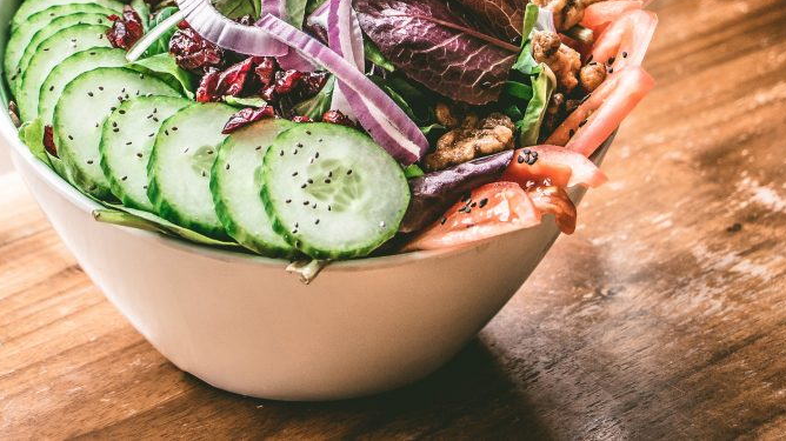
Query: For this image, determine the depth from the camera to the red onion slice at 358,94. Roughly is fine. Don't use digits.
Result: Fifty-nine centimetres
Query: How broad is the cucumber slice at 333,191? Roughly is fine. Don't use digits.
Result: Four centimetres
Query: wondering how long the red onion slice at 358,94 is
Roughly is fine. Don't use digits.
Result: Six centimetres
